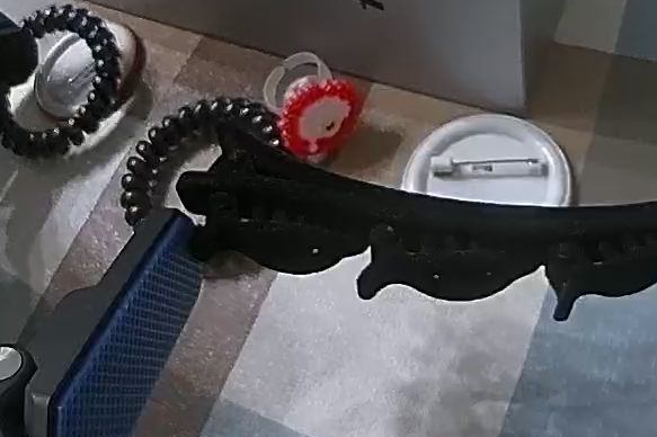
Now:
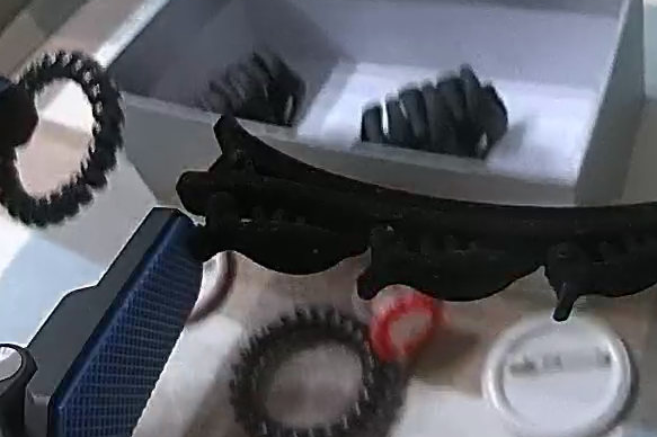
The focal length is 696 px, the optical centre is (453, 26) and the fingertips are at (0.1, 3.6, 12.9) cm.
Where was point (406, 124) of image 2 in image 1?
out of view
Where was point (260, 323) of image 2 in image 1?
[162, 117]
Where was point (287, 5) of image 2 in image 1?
out of view
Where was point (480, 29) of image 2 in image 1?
out of view
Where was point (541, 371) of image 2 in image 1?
[470, 176]
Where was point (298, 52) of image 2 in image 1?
out of view
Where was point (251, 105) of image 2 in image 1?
out of view
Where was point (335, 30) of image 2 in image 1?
out of view
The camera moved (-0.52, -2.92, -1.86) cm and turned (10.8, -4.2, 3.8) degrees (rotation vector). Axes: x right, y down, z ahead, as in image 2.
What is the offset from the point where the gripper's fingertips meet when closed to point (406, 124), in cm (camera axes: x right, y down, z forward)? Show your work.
In image 1: out of view, so can't triangulate
Depth ≈ 21.3 cm
Right of the camera = (x - centre x) · depth / focal length = (406 - 453) · 21.3 / 696 = -1.4 cm
Down from the camera = (y - centre y) · depth / focal length = (124 - 26) · 21.3 / 696 = 3.0 cm
From the fingertips = (right, down, depth) - fingertips = (-1.4, 3.0, 21.3) - (0.1, 3.6, 12.9) = (-1.5, -0.6, 8.4) cm
Between the fingers? no
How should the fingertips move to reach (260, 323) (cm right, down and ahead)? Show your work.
In image 1: (162, 117)
Lens distortion: too large to triangulate
Depth ≈ 21.2 cm
Right of the camera ≈ -6.5 cm
Down from the camera ≈ 10.0 cm
From the fingertips = (right, down, depth) - fingertips = (-6.5, 10.0, 21.2) - (0.1, 3.6, 12.9) = (-6.6, 6.4, 8.3) cm
Between the fingers? no
